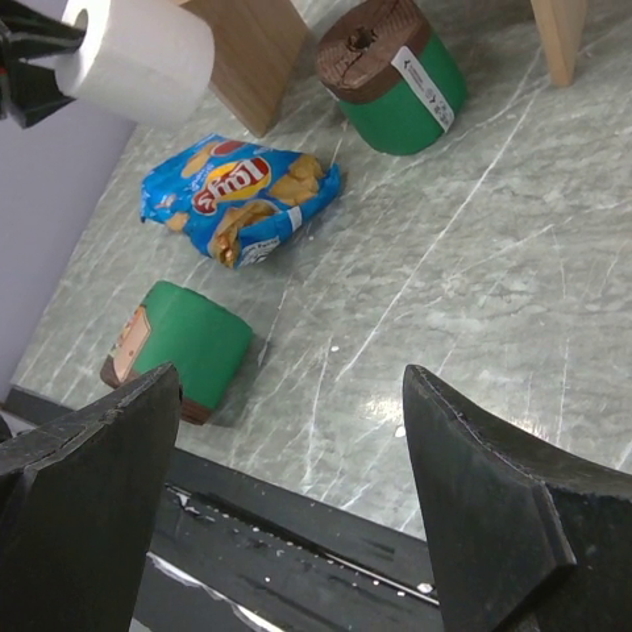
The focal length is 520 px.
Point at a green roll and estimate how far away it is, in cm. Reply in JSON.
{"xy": [395, 79], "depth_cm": 46.5}
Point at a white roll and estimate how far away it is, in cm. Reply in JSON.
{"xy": [141, 65], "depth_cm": 44.4}
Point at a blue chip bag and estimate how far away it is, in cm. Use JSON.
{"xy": [237, 196], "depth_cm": 57.0}
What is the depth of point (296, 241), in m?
0.583
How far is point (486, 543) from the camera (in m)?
0.078
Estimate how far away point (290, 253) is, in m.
0.580
